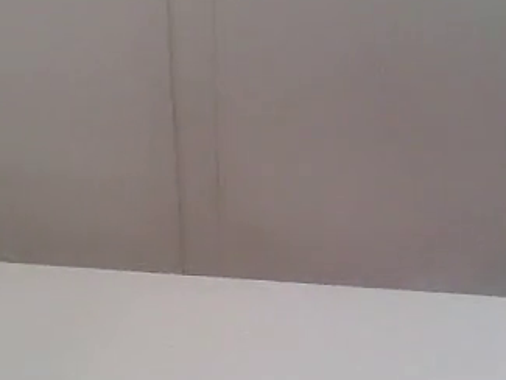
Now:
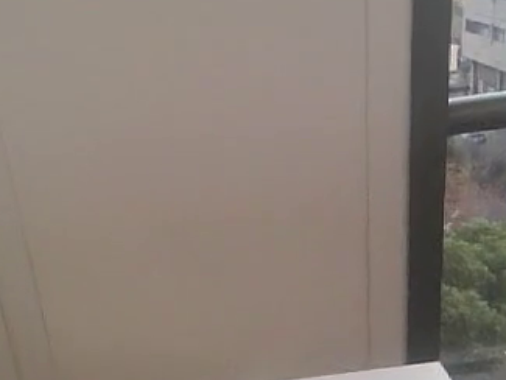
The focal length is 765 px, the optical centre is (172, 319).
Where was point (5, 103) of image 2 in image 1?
out of view
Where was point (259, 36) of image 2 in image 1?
out of view
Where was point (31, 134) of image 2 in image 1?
out of view
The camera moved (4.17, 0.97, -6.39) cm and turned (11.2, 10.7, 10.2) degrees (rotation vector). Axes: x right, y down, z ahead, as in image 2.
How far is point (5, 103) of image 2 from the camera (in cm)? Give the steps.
Same point in image 1: out of view, so can't triangulate
Depth by eye ≈ 85.6 cm
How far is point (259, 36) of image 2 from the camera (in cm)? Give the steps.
Same point in image 1: out of view, so can't triangulate
Depth by eye ≈ 84.1 cm
